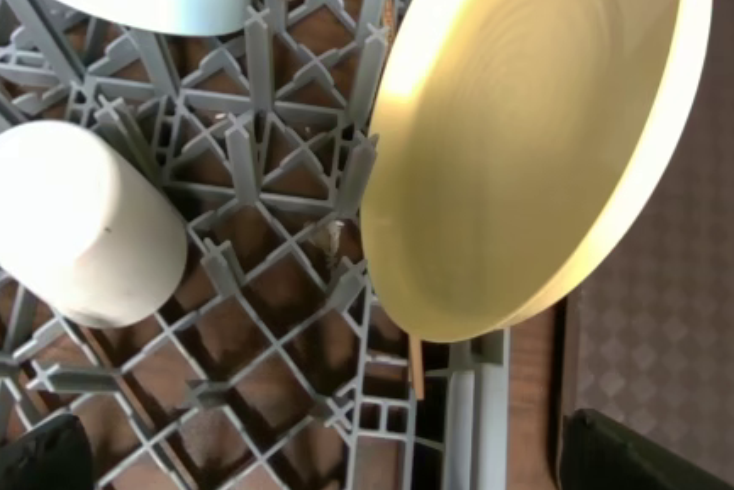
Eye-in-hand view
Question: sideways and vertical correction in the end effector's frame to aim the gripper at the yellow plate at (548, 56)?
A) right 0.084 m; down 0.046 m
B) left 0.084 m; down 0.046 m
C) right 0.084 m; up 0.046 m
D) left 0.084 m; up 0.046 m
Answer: C) right 0.084 m; up 0.046 m

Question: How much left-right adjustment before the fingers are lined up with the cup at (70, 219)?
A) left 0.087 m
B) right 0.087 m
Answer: A) left 0.087 m

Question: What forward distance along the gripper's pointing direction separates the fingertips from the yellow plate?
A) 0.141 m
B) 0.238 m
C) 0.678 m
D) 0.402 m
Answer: A) 0.141 m

